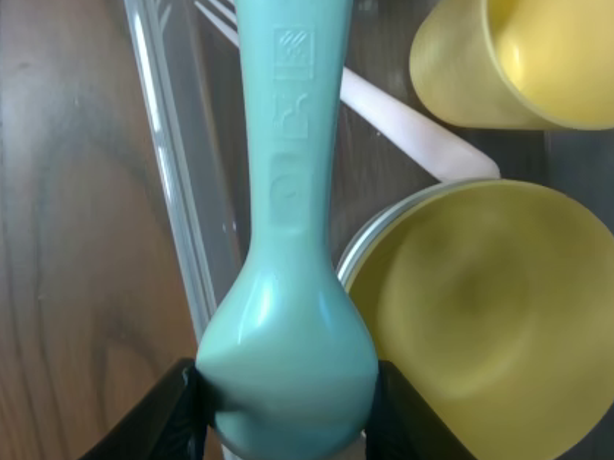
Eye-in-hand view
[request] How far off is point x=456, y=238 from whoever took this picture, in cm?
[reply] Its depth is about 21.8 centimeters.
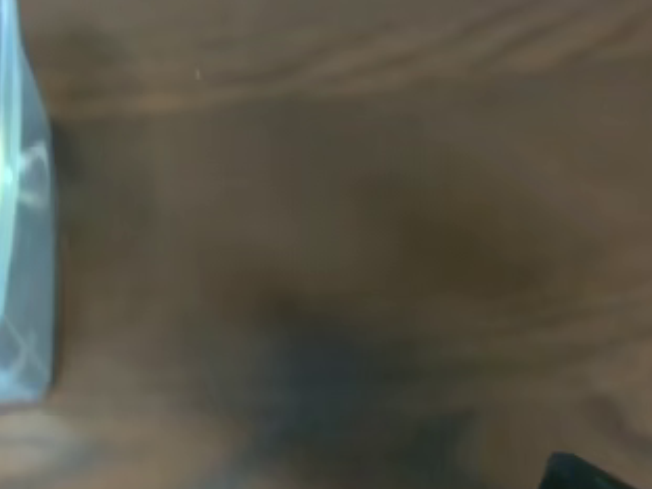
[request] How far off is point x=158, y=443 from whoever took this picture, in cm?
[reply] Its depth is about 28.6 centimeters.
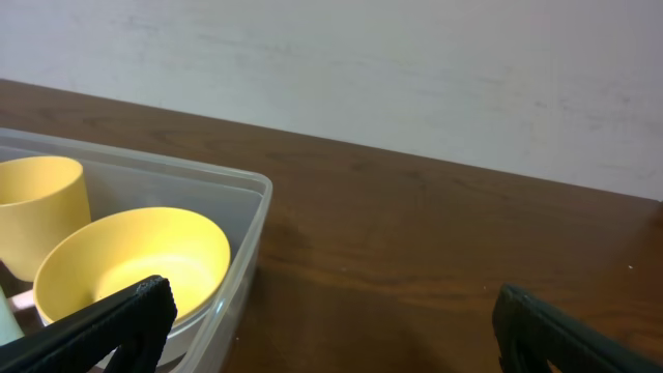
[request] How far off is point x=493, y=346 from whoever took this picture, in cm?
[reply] Its depth is about 29.0 centimeters.
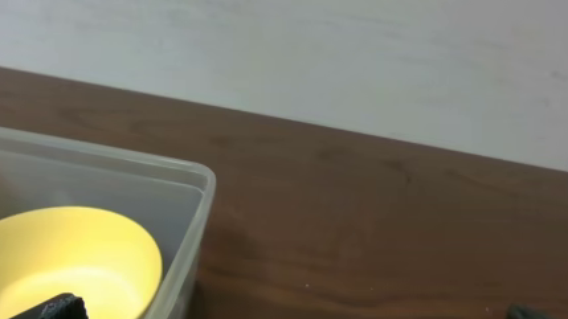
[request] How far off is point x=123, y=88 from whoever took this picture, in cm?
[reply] Its depth is about 61.7 centimeters.
